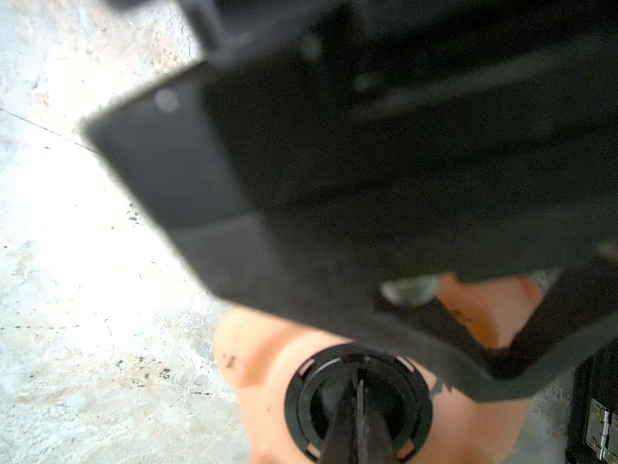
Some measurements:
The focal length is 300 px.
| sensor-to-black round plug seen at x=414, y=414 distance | 87 millimeters |
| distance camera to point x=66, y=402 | 184 millimeters |
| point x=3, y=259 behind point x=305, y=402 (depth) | 81 millimeters |
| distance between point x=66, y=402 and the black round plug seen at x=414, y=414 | 190 millimeters |
